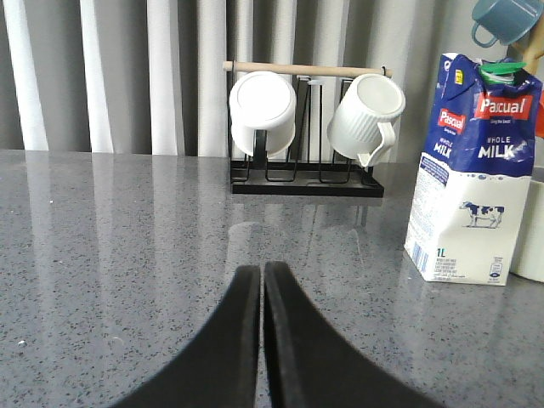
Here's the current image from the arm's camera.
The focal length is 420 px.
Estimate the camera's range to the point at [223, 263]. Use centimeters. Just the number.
40.4

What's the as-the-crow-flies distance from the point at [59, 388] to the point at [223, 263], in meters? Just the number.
0.177

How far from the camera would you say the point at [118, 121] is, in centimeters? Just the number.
74.8

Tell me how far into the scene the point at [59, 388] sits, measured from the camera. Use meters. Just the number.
0.253

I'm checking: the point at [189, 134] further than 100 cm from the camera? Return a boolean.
False

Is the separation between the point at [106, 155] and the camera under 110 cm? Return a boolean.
True

